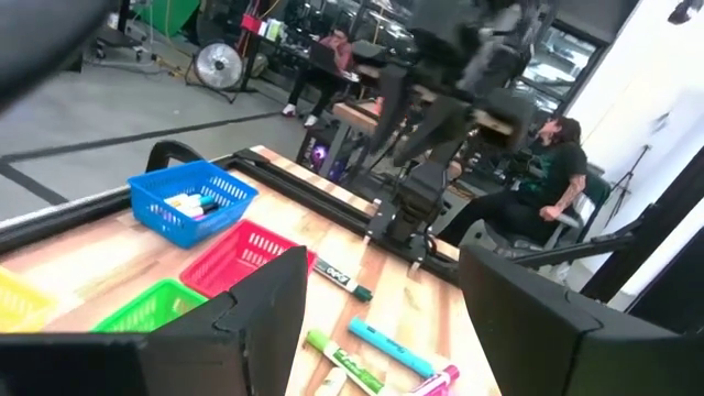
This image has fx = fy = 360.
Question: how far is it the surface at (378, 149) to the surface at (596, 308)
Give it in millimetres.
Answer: 291 millimetres

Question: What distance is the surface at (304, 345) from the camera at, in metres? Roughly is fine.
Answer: 0.41 metres

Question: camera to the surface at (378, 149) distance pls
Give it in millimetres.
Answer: 348 millimetres

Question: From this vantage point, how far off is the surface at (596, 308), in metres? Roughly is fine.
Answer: 0.07 metres

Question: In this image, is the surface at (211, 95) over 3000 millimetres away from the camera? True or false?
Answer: true

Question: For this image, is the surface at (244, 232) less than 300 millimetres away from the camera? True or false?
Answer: false

